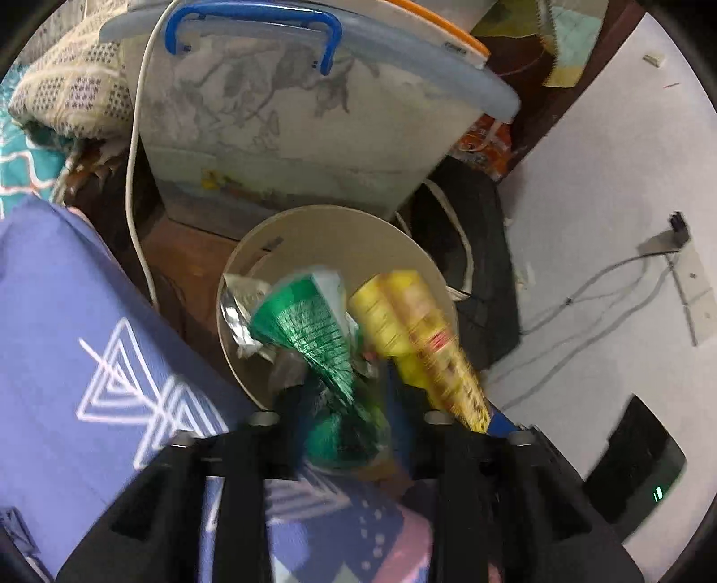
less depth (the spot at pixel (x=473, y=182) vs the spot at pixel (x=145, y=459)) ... The spot at pixel (x=145, y=459)
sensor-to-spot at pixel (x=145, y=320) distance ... 6 inches
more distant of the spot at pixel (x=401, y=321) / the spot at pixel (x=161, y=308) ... The spot at pixel (x=161, y=308)
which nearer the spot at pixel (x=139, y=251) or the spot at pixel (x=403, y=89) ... The spot at pixel (x=403, y=89)
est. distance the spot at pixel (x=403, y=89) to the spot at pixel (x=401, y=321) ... 8 inches
